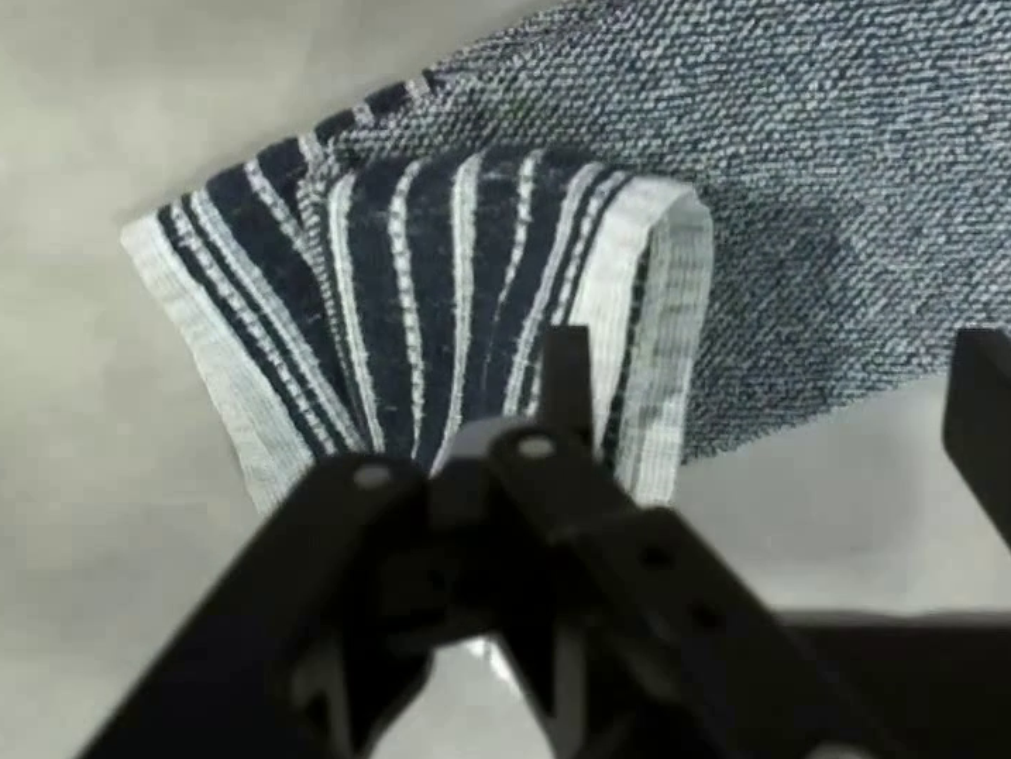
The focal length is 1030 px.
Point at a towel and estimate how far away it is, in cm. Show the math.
Position in the image: (807, 133)
Edges: (565, 2), (764, 434)
Size in the image = sqrt((764 - 565)^2 + (434 - 2)^2) = 476 px
Physical size: about 16.3 cm
Distance = focal length * physical size / size in the image = 1030 * 16.3 / 476 = 35.3 cm
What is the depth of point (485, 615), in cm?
12.0
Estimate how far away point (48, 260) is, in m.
0.356
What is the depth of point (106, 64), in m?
0.336
